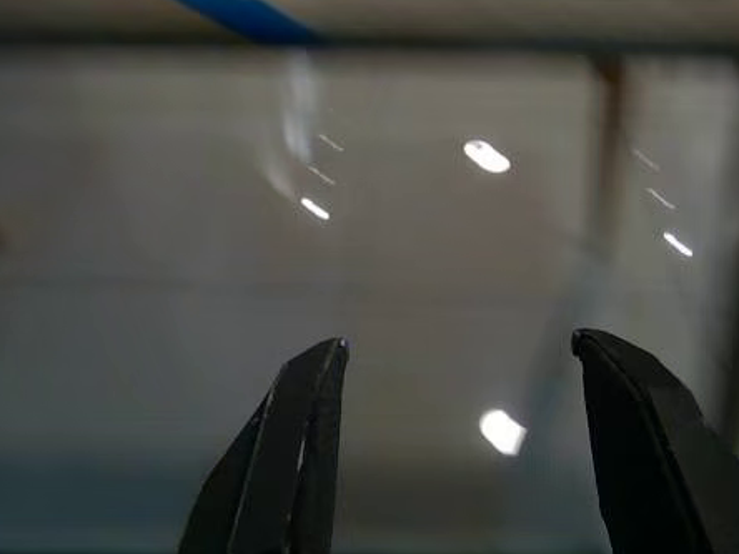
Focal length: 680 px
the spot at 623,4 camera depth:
23.9 centimetres
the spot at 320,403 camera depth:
9.3 centimetres
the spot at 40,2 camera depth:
25.4 centimetres
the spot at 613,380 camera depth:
8.9 centimetres
